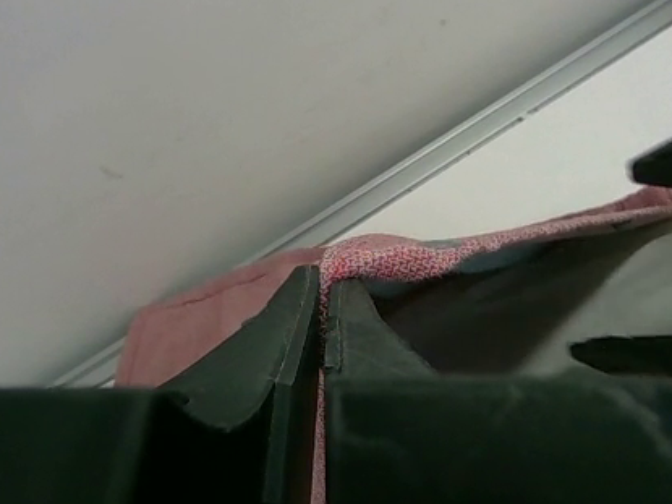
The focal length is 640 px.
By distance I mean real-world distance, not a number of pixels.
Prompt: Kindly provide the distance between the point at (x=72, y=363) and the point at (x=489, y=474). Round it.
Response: 85 cm.

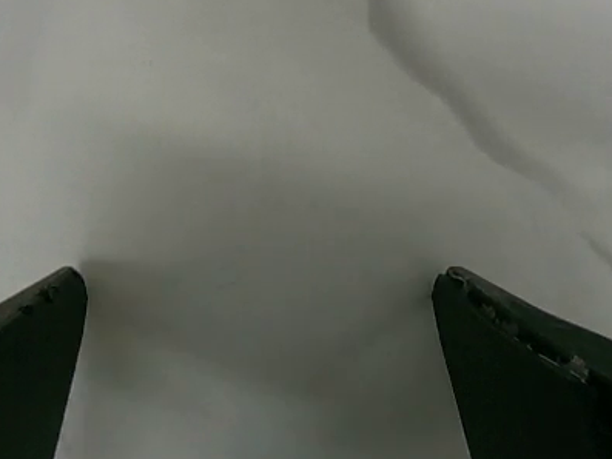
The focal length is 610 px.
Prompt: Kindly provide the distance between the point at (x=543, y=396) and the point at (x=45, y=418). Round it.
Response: 9 cm.

